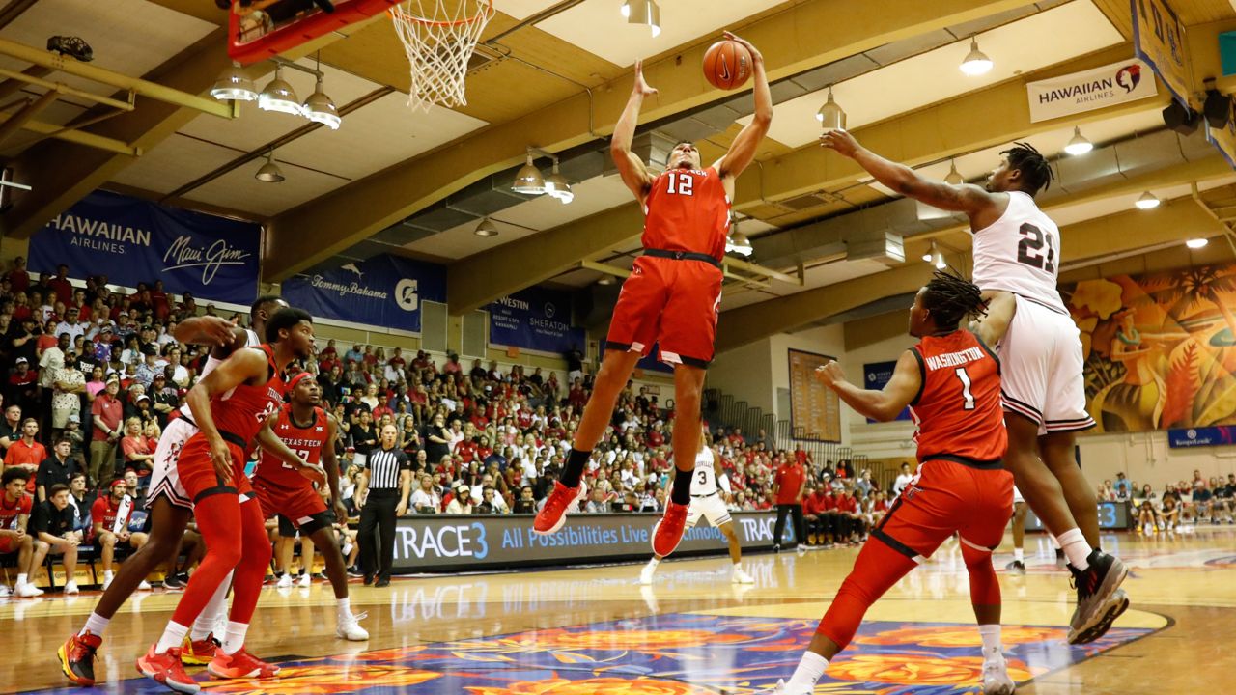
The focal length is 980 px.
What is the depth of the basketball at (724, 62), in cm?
505.1
